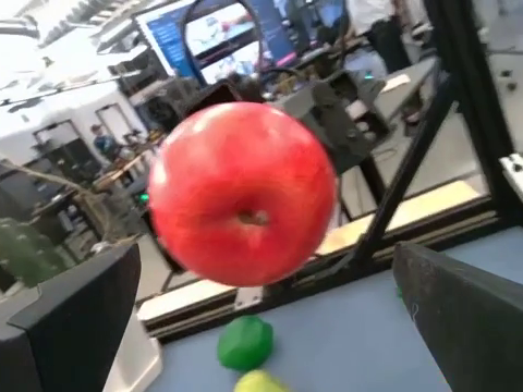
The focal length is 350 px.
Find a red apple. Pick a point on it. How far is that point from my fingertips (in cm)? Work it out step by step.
Where the fingertips would meet: at (263, 261), depth ≈ 11.0 cm
Red apple: at (244, 196), depth ≈ 13.0 cm
Ahead = object depth − fingertip depth = 13.0 − 11.0 = 2.0 cm
Right of the fingertips ≈ -0.5 cm
Down from the fingertips ≈ -2.0 cm
Total distance = √(ahead² + right² + down²) = √(2.0² + (-0.5)² + (-2.0)²) = 2.9 cm
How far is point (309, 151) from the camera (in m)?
0.135
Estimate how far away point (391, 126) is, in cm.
22.9
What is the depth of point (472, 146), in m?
0.473
